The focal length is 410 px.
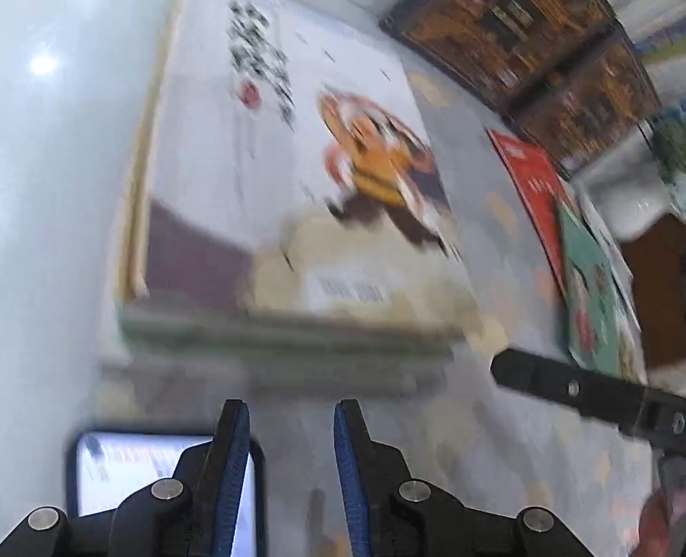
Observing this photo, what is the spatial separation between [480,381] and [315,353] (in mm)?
148

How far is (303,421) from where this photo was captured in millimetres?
175

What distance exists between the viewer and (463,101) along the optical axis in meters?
0.44

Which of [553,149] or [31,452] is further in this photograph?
[553,149]

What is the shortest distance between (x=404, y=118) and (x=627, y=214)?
2.067 ft

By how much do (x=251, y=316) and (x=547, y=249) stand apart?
37.4cm

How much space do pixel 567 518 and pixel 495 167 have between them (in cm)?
35.8

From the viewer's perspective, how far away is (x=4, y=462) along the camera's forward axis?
9.8cm

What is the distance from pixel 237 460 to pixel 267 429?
0.246 ft

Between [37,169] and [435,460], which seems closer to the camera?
[37,169]

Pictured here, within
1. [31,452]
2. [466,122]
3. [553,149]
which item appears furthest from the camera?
[553,149]

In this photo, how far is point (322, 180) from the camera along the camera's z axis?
6.84 inches

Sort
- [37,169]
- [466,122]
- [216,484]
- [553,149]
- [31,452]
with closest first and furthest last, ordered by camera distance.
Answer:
[216,484] < [31,452] < [37,169] < [466,122] < [553,149]

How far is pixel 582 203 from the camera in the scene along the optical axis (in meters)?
0.60

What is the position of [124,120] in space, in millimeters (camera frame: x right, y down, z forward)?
(-108, -83, 178)

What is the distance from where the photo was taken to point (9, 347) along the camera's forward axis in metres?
0.11

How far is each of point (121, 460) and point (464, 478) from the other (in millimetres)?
198

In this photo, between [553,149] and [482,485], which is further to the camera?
[553,149]

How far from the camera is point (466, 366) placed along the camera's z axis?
0.26 metres

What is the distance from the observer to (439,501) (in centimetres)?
7.3

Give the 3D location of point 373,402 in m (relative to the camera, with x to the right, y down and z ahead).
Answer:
(0.016, 0.062, 0.202)

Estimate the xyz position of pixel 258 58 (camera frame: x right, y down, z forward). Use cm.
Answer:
(-3.9, -11.0, 18.1)

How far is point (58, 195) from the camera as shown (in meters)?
0.15
